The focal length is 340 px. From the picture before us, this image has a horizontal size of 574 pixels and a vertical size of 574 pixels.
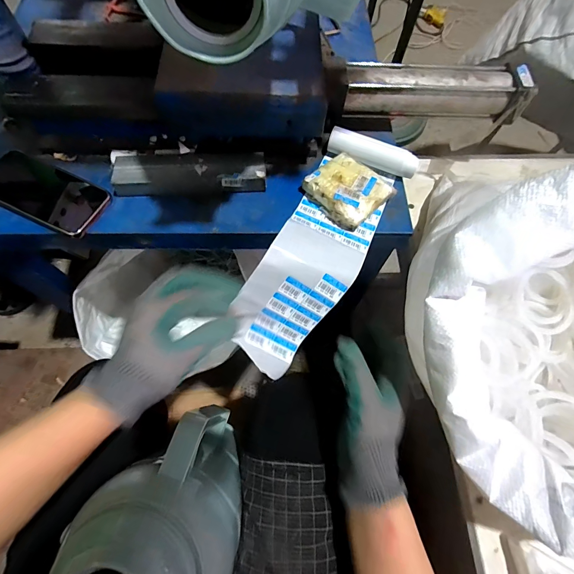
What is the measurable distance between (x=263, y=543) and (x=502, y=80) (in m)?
0.667

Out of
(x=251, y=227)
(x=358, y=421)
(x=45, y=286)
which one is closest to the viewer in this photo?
(x=358, y=421)

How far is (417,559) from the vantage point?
0.299 m

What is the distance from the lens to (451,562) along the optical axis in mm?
431

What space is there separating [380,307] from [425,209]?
23.1cm

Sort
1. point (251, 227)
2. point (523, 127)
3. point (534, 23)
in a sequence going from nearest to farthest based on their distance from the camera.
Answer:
point (251, 227), point (534, 23), point (523, 127)

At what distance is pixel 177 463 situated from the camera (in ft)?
0.964

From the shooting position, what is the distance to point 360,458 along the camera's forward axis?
0.310m

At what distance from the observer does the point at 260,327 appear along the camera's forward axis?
1.438ft

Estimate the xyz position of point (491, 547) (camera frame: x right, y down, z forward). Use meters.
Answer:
(0.230, 0.293, 0.380)

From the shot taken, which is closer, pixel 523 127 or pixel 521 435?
pixel 521 435

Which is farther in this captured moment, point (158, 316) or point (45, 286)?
point (45, 286)

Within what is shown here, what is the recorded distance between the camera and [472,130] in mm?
1455

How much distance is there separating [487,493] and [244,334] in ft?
0.941

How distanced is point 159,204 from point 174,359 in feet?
0.846

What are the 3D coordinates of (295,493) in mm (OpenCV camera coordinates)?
(9, 222, 363)

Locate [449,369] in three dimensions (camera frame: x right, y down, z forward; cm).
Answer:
(13.3, 6.7, 27.7)

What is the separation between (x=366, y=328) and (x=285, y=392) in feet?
0.439

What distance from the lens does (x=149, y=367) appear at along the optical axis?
0.958 ft

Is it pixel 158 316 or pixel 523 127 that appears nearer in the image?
pixel 158 316

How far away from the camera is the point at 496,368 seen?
1.010 feet

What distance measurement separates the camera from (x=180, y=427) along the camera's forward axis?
0.309m

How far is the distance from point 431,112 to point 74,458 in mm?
612
